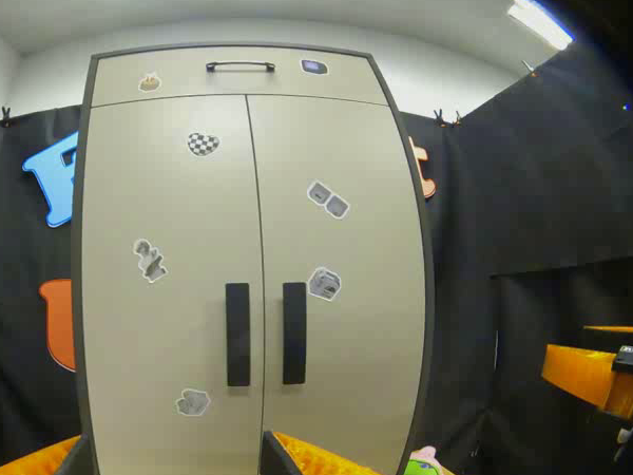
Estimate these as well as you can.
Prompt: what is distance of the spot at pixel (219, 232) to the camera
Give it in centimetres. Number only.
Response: 47

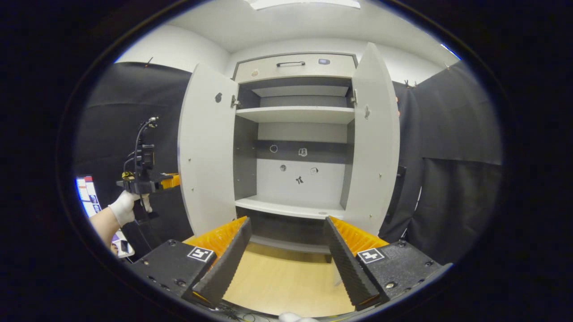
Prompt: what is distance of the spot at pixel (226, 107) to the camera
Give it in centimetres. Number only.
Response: 49

